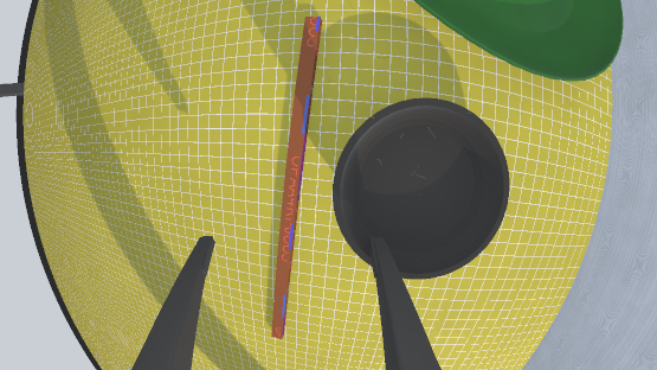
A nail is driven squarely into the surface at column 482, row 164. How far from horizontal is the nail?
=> 28 degrees
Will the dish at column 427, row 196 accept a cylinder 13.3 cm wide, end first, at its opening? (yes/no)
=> no
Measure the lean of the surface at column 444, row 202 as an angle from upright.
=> 90 degrees
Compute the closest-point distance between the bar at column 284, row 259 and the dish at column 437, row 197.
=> 2.6 cm
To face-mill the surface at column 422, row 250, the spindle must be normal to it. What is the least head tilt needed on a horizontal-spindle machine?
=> 29 degrees
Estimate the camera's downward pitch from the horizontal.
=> 75 degrees
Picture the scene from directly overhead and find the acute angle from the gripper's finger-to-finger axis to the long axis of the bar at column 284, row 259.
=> 82 degrees
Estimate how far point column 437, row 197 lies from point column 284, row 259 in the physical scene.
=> 9.8 cm
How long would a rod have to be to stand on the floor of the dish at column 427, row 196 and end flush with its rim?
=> 1.9 cm
